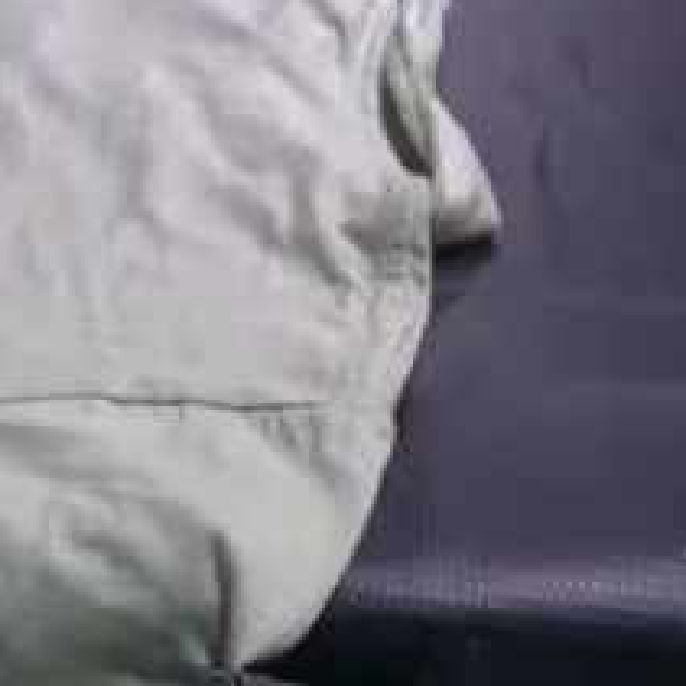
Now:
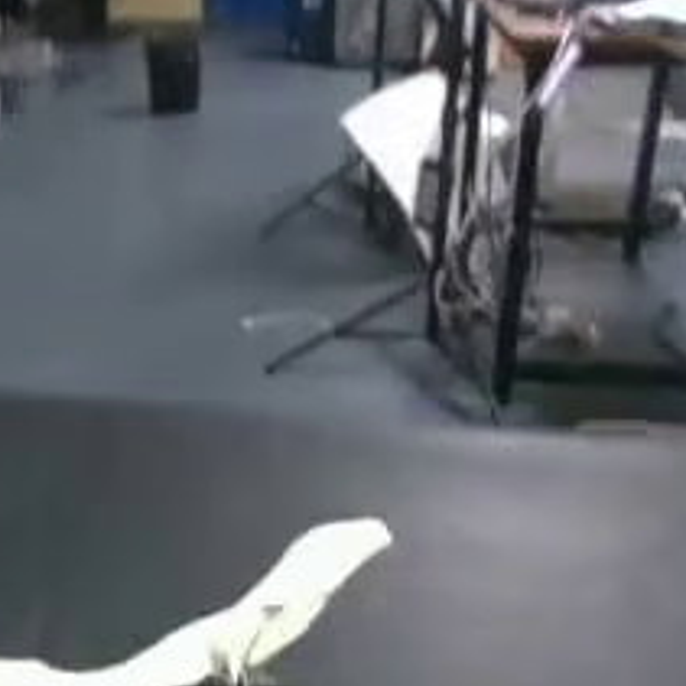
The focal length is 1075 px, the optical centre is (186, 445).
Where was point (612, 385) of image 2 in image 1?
hidden
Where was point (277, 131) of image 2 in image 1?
out of view
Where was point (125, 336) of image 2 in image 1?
hidden
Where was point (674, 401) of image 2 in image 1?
hidden
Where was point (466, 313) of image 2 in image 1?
out of view
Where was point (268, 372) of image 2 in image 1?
hidden
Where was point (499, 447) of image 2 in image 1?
out of view
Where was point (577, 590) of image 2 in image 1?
out of view
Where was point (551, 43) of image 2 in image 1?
out of view
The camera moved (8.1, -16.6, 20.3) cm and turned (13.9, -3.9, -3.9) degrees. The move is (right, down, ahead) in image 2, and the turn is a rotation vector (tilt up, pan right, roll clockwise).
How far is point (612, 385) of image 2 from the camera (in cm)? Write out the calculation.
Match in image 1: hidden, so can't triangulate
Depth by eye ≈ 232.7 cm
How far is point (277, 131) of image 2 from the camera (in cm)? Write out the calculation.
Match in image 1: out of view, so can't triangulate
Depth by eye ≈ 456.3 cm
